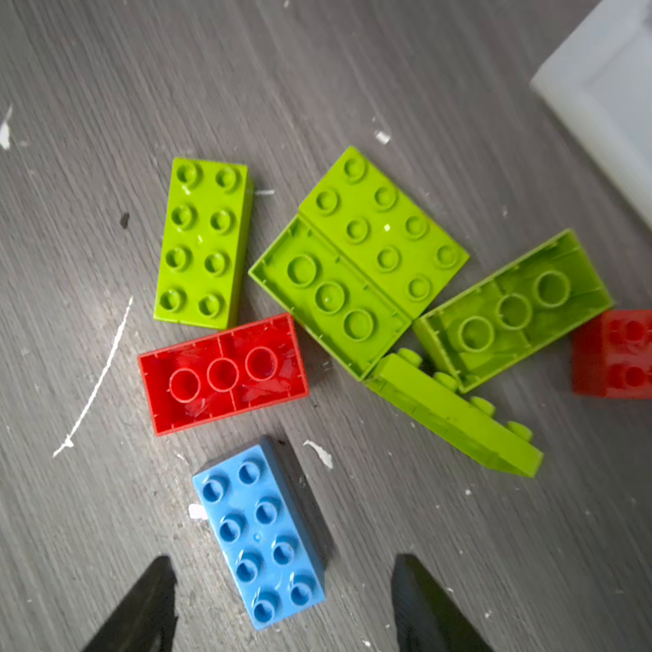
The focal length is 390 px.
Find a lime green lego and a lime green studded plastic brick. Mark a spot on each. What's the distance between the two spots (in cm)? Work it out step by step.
Lime green lego: pixel (545, 294), depth ≈ 15.3 cm
Lime green studded plastic brick: pixel (212, 187), depth ≈ 15.9 cm
Offset in the image plane ≈ 13.8 cm
Depth offset = 15.9 − 15.3 = 0.6 cm
Straight-line distance = √(offset in the image plane² + depth offset²) = √(13.8² + 0.6²) = 13.8 cm
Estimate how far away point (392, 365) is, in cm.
14.1
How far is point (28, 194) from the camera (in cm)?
18.6
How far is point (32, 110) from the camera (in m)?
0.19
